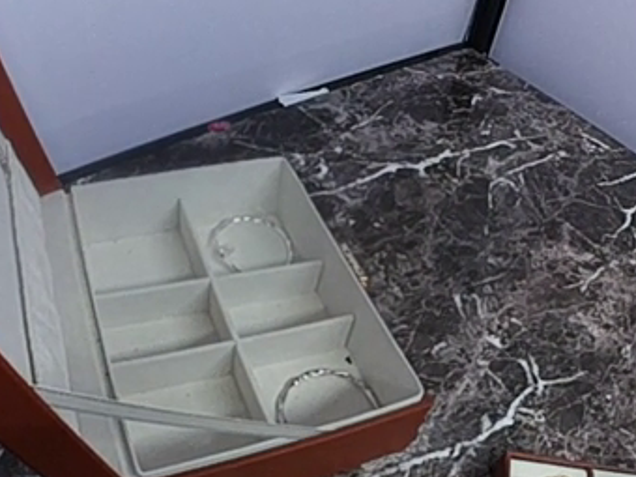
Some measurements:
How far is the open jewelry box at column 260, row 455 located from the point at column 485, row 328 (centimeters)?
22.8 centimeters
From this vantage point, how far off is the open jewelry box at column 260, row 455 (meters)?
0.317 meters
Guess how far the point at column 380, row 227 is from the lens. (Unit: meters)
0.543 meters
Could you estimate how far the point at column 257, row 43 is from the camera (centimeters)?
61.9 centimeters
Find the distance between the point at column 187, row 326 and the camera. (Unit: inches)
16.9 inches
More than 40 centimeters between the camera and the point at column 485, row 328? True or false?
True
